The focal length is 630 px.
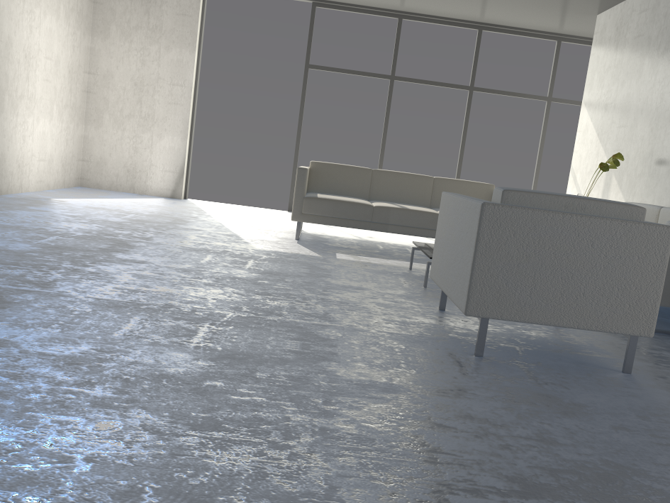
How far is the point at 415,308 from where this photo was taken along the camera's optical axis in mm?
3150

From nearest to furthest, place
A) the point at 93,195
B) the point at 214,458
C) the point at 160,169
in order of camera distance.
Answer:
the point at 214,458, the point at 93,195, the point at 160,169

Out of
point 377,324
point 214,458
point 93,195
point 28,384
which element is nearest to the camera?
point 214,458

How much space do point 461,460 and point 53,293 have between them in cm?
182

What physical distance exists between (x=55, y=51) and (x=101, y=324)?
509 centimetres

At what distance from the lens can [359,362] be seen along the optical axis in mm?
2176

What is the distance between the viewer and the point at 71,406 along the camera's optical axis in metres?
1.55

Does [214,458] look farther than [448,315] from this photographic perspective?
No

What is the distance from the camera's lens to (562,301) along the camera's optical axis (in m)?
2.39

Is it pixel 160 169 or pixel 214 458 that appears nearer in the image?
pixel 214 458

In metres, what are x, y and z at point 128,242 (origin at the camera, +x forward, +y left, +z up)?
(4.01, 1.31, 0.06)

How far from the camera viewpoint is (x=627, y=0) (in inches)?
227

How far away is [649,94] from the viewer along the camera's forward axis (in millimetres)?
5180

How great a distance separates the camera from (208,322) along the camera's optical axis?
2431mm

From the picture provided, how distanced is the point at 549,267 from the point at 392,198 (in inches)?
134

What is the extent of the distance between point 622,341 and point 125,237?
120 inches

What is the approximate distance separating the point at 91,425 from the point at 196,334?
803 mm

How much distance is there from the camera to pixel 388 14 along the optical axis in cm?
736

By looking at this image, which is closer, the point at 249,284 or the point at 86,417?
the point at 86,417

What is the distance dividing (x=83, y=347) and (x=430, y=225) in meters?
3.58

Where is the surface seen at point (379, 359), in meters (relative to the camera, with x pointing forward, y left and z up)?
(2.24, -0.16, -0.38)

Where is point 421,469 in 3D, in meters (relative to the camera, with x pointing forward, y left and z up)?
(1.45, -0.20, -0.50)

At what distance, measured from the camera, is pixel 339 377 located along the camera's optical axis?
200 centimetres
